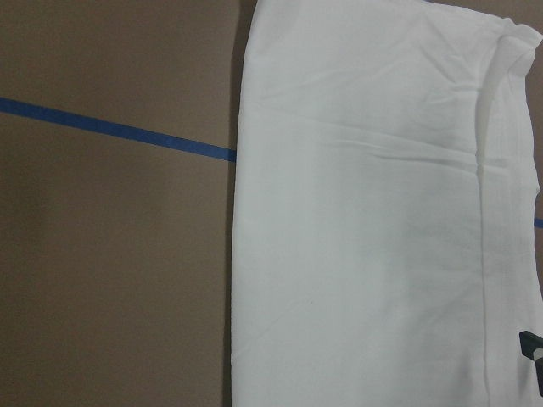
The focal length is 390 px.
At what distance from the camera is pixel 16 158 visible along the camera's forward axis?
269 millimetres

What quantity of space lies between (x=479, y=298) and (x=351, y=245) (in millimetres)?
150

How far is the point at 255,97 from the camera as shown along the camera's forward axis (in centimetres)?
33.0

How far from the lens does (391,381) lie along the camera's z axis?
345 millimetres

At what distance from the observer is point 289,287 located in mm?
325

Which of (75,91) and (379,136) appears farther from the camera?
(379,136)

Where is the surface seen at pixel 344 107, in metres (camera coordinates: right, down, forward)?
(0.066, -0.090, 0.359)

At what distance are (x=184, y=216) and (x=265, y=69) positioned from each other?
5.59 inches

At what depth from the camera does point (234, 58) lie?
331 millimetres

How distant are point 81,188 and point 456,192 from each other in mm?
338

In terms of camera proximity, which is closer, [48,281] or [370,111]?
[48,281]

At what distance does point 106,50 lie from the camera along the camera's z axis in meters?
0.30

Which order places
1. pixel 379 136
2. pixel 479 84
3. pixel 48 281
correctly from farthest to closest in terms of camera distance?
pixel 479 84, pixel 379 136, pixel 48 281

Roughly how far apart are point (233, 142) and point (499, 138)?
0.29 m

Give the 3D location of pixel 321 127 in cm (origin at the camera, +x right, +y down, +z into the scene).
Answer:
(4.4, -6.9, 34.9)

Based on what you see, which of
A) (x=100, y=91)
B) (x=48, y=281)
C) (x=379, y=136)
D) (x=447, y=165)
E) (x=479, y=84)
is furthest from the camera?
(x=479, y=84)

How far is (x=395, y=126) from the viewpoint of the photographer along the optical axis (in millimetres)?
375

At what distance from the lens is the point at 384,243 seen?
0.36 meters

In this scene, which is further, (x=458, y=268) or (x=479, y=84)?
(x=479, y=84)

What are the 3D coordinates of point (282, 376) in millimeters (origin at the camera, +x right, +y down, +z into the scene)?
(8, 136, 313)

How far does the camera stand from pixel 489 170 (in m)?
0.41

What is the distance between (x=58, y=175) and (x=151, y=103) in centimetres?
8.5

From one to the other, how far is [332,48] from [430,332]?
0.28m
